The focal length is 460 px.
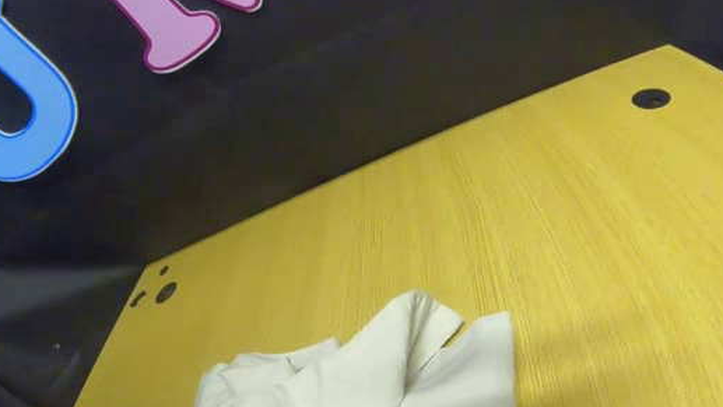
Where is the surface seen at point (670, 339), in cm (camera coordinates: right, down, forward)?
(24.0, 10.6, 26.8)

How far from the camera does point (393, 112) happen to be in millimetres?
658

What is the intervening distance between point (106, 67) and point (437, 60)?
0.46 metres

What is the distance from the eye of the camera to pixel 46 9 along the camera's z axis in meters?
0.45

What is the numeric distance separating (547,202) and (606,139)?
14.4 cm

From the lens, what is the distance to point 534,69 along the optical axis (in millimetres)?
629

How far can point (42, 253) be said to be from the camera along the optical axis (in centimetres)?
72.1

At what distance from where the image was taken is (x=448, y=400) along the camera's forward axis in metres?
0.31

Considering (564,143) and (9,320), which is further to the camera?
(9,320)

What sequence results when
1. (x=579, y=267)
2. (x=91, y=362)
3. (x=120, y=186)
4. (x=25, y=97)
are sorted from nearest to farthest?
(x=579, y=267)
(x=25, y=97)
(x=120, y=186)
(x=91, y=362)

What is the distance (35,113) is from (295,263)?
1.585ft

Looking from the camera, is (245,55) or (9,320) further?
(9,320)

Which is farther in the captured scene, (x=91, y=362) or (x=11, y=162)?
(x=91, y=362)

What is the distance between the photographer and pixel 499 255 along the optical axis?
44.7cm

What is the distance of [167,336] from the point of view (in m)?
0.66

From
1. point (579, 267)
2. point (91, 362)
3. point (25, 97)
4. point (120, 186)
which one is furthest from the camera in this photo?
point (91, 362)

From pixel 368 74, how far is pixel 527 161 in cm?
25.1

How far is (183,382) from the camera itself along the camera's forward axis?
0.53 meters

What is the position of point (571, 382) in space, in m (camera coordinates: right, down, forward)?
(0.164, 0.146, 0.289)

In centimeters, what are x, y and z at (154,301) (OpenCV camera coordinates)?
(-40.2, 21.4, 79.1)

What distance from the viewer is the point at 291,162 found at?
697 mm

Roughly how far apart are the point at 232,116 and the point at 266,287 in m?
0.29

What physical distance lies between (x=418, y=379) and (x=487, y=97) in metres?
0.49
